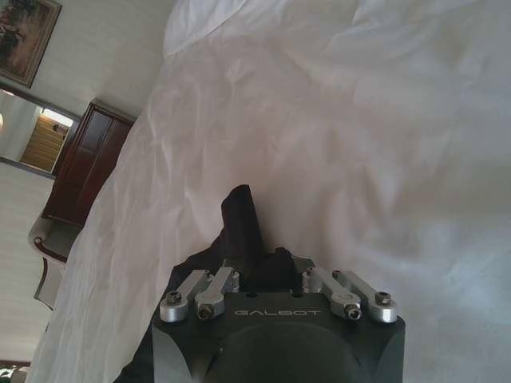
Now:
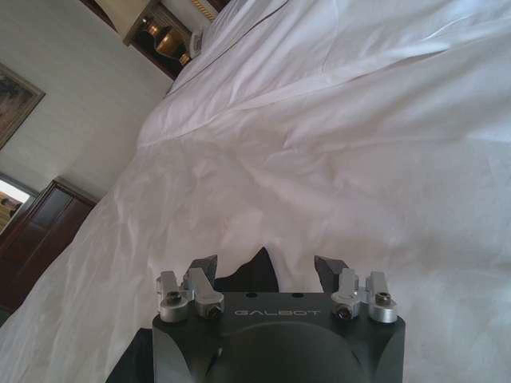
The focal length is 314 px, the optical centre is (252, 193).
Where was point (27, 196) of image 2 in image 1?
[71, 121]
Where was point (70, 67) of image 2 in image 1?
out of view
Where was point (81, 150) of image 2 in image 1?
[110, 67]
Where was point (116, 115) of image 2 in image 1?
[139, 23]
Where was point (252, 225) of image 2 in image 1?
[313, 144]
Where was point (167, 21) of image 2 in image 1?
out of view
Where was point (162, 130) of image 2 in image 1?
[186, 31]
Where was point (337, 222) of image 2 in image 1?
[470, 136]
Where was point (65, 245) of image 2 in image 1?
[114, 166]
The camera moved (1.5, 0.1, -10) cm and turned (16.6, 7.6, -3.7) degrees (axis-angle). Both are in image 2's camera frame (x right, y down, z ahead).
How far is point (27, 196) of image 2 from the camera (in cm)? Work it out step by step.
In image 1: (71, 121)
Lens distortion: small
Without the rotation = (71, 121) rotated by (-16.6, -7.6, 3.7) degrees = (20, 198)
Shift in x = 20 − 27 = -7 px, too small to triangulate
Estimated depth ≈ 300.3 cm
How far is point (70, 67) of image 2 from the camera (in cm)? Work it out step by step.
In image 1: out of view, so can't triangulate
Estimated depth ≈ 307.0 cm
